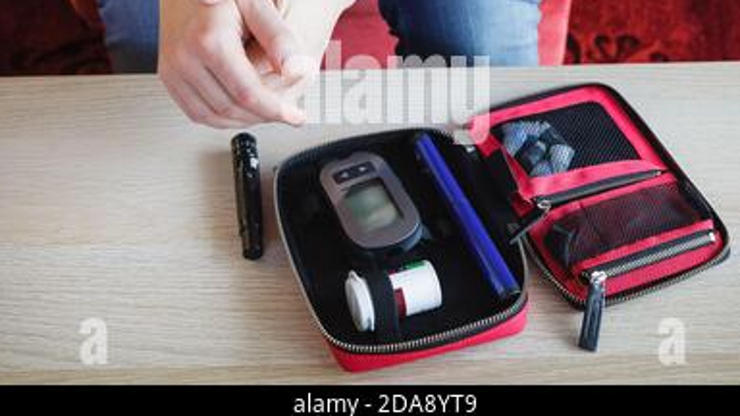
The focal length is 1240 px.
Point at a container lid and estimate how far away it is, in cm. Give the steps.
Location: (359, 303)
Endpoints: (351, 272), (367, 330)
Size in pixels = √((367 − 351)² + (330 − 272)²) = 60 px
Real size ≈ 3.3 cm
Depth = focal length × real size / size in pixels = 1240 × 3.3 / 60 = 68.2 cm
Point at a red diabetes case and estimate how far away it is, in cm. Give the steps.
Location: (521, 212)
Endpoints: (290, 259), (698, 193)
Size in pixels = √((698 − 290)² + (259 − 193)²) = 413 px
Real size ≈ 25.0 cm
Depth = focal length × real size / size in pixels = 1240 × 25.0 / 413 = 75.1 cm
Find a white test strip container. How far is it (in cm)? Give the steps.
Location: (405, 293)
Endpoints: (349, 305), (438, 282)
Size in pixels = √((438 − 349)² + (305 − 282)²) = 92 px
Real size ≈ 5.2 cm
Depth = focal length × real size / size in pixels = 1240 × 5.2 / 92 = 70.1 cm
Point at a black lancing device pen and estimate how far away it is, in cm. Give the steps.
Location: (247, 193)
Endpoints: (243, 133), (253, 259)
Size in pixels = √((253 − 243)² + (259 − 133)²) = 126 px
Real size ≈ 7.8 cm
Depth = focal length × real size / size in pixels = 1240 × 7.8 / 126 = 76.8 cm
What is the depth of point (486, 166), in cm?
77.8
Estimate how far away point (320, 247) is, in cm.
74.4
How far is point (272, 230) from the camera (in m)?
0.763
